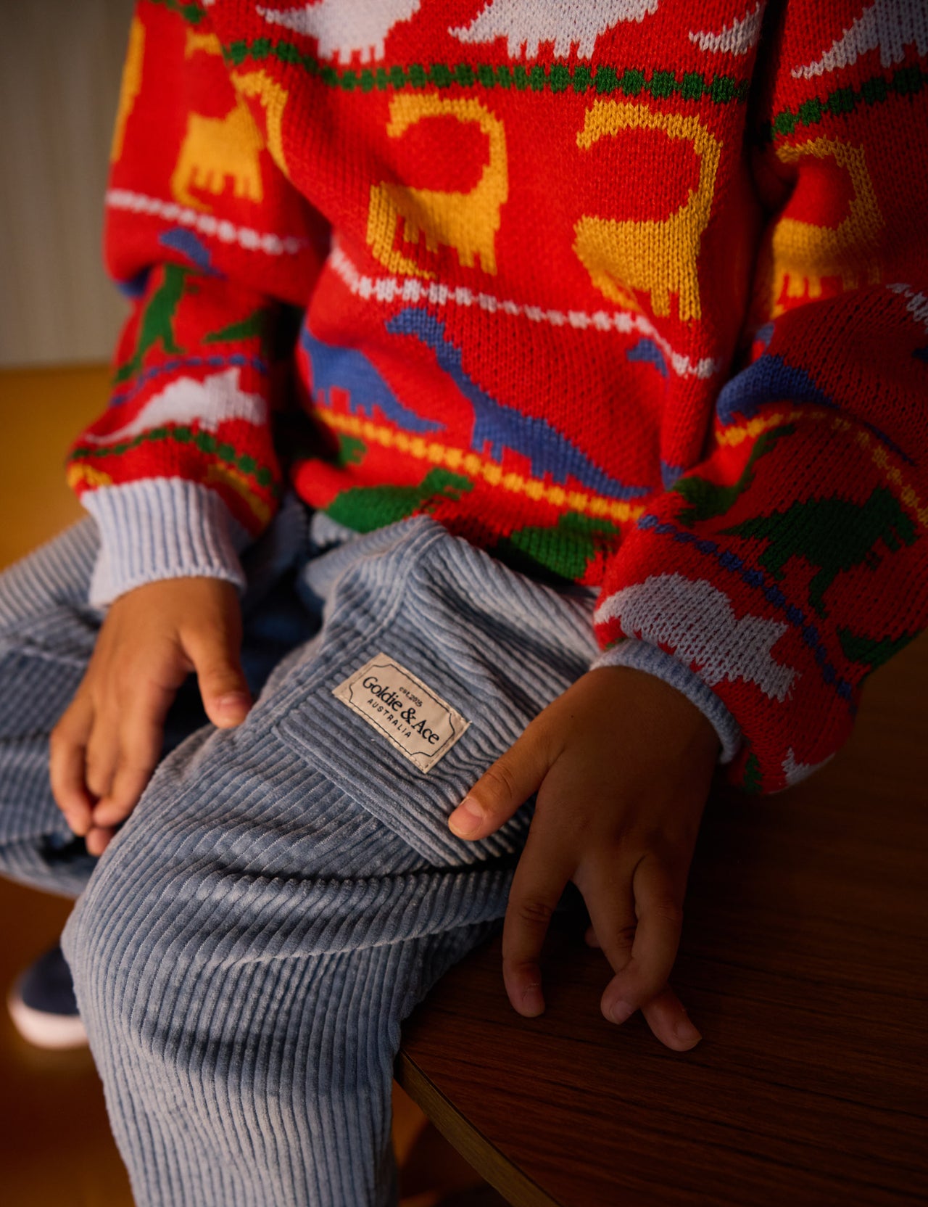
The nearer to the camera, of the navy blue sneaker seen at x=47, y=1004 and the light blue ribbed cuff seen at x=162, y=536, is the light blue ribbed cuff.
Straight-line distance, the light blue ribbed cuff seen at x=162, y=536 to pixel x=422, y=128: 19 cm.
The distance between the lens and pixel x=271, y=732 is 43 cm.
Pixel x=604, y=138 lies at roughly 43 cm from the camera.
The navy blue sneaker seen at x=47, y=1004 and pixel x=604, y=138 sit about 46 cm from each other.
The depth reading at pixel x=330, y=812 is 41 cm.
